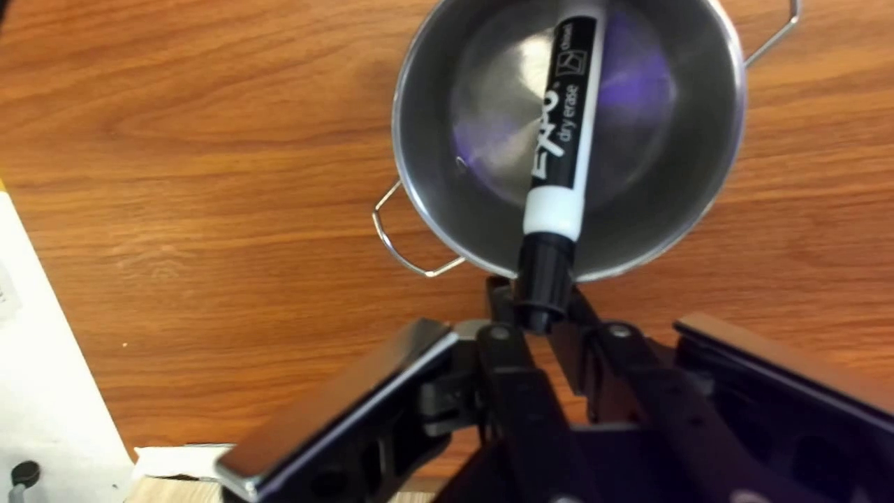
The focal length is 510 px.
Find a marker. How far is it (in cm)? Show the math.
Position in the image: (567, 119)
Endpoints: (534, 163), (588, 171)
Size in pixels = sqrt((588 - 534)^2 + (171 - 163)^2) = 55 px
Physical size: about 1.7 cm
Depth = focal length * physical size / size in pixels = 510 * 1.7 / 55 = 15.8 cm
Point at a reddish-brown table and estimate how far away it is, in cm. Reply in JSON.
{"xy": [209, 174], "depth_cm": 25.2}
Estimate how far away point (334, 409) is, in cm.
9.8
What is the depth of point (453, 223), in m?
0.173
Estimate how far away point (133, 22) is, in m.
0.230
